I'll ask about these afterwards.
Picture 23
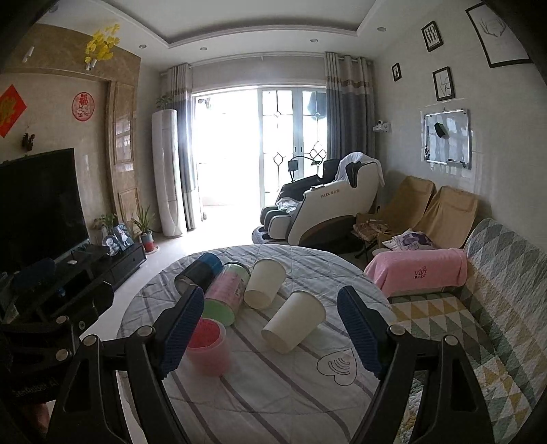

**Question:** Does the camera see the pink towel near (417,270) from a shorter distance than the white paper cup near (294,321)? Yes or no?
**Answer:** no

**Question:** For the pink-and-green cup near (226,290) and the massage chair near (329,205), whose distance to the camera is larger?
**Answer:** the massage chair

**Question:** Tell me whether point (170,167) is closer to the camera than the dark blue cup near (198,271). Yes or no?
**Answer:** no

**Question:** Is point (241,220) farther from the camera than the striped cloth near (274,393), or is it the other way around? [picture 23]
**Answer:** point (241,220)

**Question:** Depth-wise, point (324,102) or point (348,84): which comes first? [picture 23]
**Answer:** point (348,84)

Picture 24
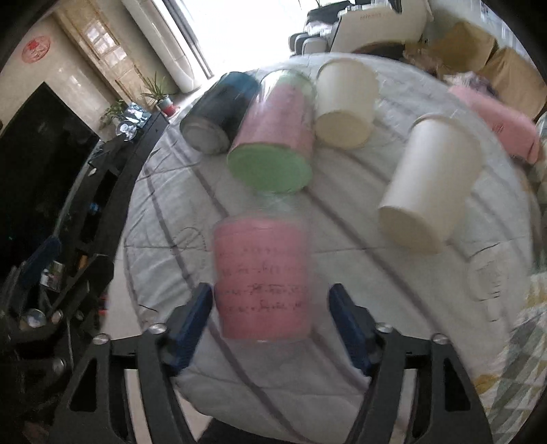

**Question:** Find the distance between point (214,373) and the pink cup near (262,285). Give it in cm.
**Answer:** approx. 10 cm

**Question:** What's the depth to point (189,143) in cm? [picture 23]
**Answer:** approx. 253 cm

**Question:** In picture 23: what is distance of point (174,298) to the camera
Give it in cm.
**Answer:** approx. 40 cm

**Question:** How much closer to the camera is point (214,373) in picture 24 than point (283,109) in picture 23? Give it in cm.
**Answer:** 245 cm

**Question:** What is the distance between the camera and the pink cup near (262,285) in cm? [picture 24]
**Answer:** approx. 9 cm

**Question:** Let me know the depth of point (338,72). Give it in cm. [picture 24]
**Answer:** approx. 15 cm

